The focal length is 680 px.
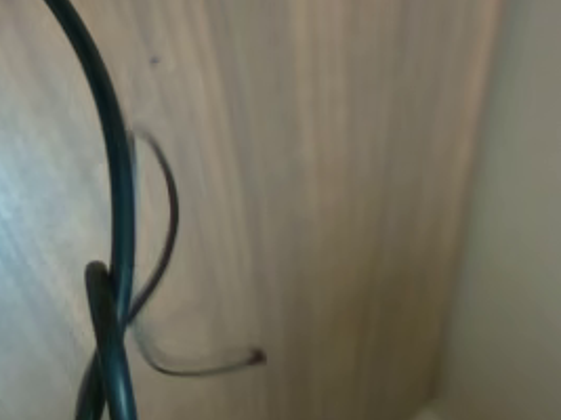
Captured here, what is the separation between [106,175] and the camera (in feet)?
1.327

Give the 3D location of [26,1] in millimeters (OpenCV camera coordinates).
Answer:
(-120, -100, 309)

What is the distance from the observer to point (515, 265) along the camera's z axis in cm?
71.1

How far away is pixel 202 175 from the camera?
45.6 centimetres

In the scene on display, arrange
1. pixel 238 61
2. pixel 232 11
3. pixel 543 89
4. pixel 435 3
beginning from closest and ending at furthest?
pixel 232 11 → pixel 238 61 → pixel 435 3 → pixel 543 89

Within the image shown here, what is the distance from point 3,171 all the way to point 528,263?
51.2 cm

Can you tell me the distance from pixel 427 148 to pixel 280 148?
164mm

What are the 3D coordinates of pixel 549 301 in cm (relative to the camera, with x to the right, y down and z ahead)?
(24.5, 8.7, 69.9)

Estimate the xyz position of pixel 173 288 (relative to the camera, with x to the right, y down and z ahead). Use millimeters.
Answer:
(-82, 60, 513)

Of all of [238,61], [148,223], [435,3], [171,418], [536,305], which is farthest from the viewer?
[536,305]

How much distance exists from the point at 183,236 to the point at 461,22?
0.814 ft

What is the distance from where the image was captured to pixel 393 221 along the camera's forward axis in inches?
25.40

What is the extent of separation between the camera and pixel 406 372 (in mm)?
907

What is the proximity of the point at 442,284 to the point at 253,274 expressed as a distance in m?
0.300

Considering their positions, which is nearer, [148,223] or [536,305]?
[148,223]

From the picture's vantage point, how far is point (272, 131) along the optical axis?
0.472m

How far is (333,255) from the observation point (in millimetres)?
619

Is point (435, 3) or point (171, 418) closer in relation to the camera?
point (435, 3)

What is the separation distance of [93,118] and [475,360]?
647 millimetres

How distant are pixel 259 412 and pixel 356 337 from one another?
131 millimetres

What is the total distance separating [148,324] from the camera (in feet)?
1.710

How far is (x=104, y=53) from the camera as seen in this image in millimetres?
353

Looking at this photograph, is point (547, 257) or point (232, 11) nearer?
point (232, 11)
